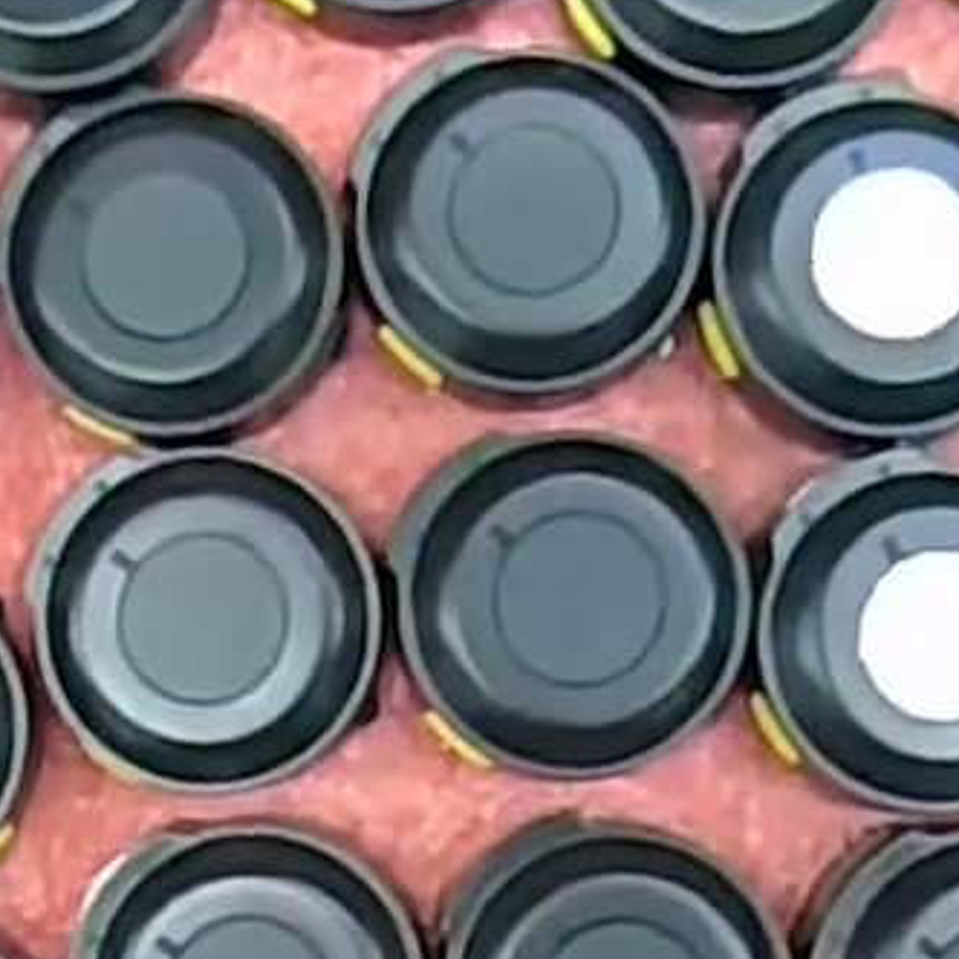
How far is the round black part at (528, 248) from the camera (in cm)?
18.1
